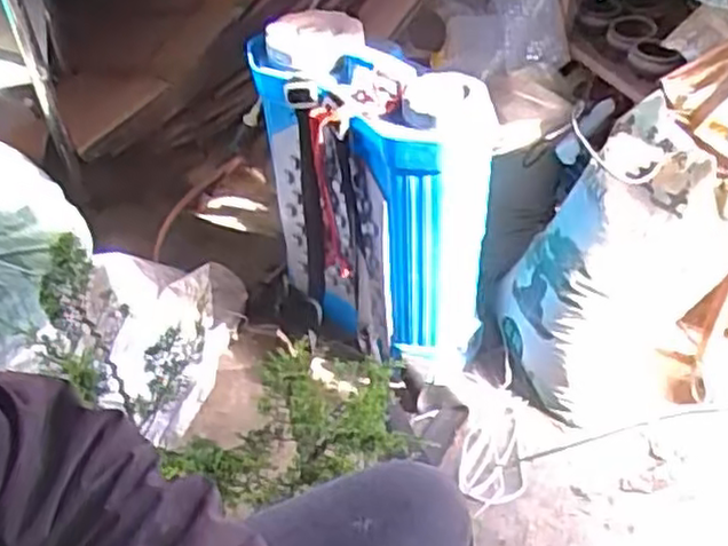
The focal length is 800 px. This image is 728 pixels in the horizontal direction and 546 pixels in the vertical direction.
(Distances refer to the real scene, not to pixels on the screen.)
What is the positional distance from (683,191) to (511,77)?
1.229 feet

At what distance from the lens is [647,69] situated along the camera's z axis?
1.209 m

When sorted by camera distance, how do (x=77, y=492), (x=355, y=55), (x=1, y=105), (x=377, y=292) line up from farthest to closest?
(x=1, y=105) → (x=377, y=292) → (x=355, y=55) → (x=77, y=492)

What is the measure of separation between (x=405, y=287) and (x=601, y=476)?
378 mm

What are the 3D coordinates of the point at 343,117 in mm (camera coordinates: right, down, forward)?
(-23, -184, 947)

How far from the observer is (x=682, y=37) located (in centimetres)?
119.7

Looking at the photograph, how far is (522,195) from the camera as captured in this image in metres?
1.316

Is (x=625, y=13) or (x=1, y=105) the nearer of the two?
(x=625, y=13)

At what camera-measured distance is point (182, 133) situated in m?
1.486

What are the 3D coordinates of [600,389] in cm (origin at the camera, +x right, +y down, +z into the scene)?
(33.8, 16.7, 112.0)

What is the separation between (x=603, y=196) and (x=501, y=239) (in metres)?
0.284

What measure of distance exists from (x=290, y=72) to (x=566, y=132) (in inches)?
18.16

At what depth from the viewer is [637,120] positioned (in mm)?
1079

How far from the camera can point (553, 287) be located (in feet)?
3.692

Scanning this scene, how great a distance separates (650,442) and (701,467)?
0.076 m

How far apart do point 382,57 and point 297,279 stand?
42.1 centimetres

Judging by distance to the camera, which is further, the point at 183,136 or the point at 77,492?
the point at 183,136

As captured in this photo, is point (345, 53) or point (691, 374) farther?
point (691, 374)

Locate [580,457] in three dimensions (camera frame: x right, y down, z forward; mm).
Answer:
(308, 262, 1111)

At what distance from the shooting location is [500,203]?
4.376 ft

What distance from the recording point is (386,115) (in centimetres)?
94.6

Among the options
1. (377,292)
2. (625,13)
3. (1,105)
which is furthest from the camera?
(1,105)

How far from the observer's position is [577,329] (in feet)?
3.612
